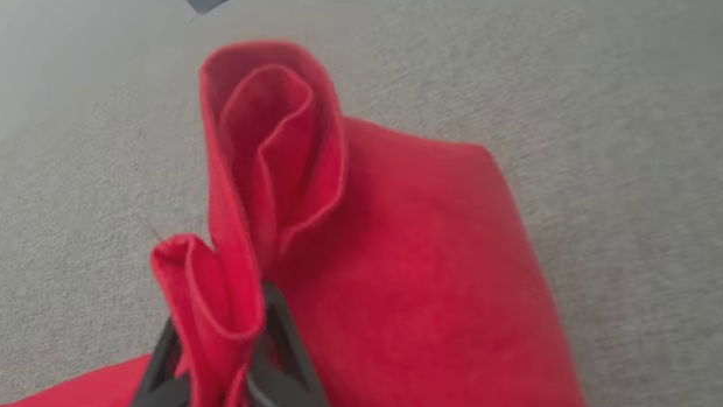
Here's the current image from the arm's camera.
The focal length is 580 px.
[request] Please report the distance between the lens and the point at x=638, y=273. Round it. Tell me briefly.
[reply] The camera is separated from the point at x=638, y=273 by 7 inches.
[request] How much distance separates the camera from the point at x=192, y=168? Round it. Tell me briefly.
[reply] The range from the camera to the point at x=192, y=168 is 11 inches.
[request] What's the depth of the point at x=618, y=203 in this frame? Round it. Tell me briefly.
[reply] The point at x=618, y=203 lies at roughly 7 inches from the camera.
